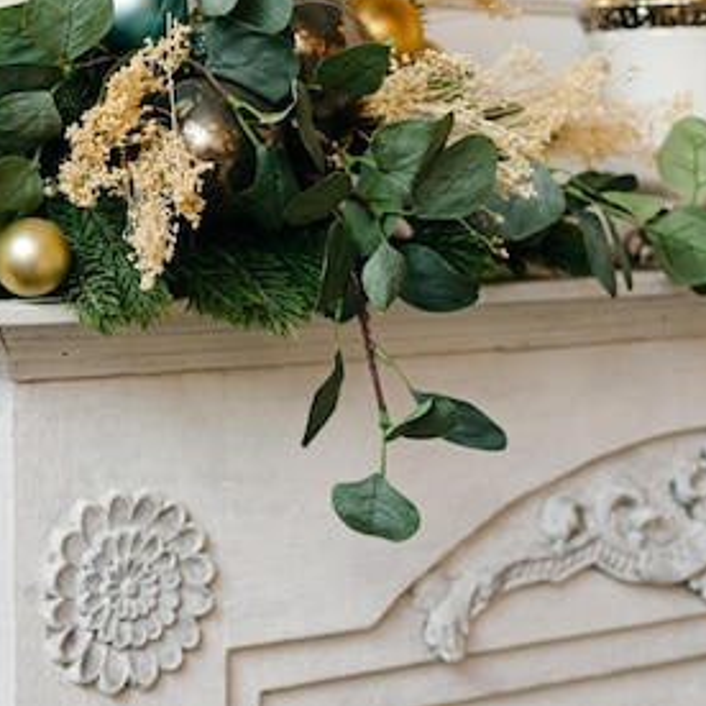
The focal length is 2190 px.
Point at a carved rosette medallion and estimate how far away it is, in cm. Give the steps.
Position in the image: (124, 589)
Opposite edges: (101, 691), (152, 492)
Apparent size = sqrt((152 - 101)^2 + (691 - 492)^2) = 205 px
Actual size: about 14.3 cm
Depth = focal length * actual size / apparent size = 2190 * 14.3 / 205 = 152.8 cm
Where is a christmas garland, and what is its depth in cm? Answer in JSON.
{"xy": [72, 139], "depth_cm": 138.3}
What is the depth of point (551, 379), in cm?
172.4
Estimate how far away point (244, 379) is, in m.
1.583
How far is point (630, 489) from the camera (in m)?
1.760
